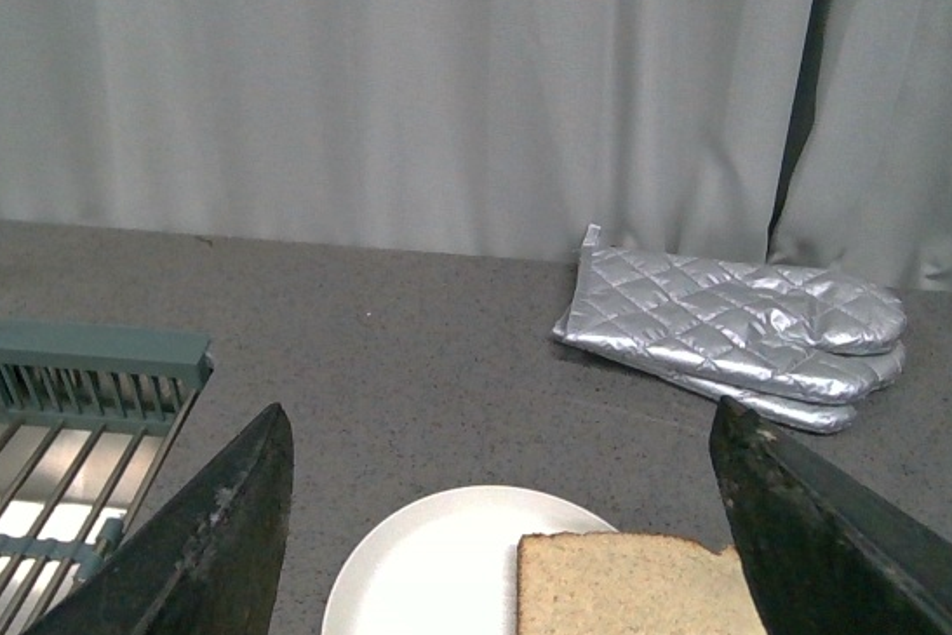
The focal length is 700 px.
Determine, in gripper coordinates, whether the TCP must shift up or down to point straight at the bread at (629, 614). Shift down.
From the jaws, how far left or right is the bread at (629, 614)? Estimate: 3.6 inches to the right.
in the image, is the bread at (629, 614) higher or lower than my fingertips In the image, the bread at (629, 614) appears lower than the fingertips.
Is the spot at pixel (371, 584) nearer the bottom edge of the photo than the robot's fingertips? Yes.
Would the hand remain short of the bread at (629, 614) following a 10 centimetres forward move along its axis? Yes
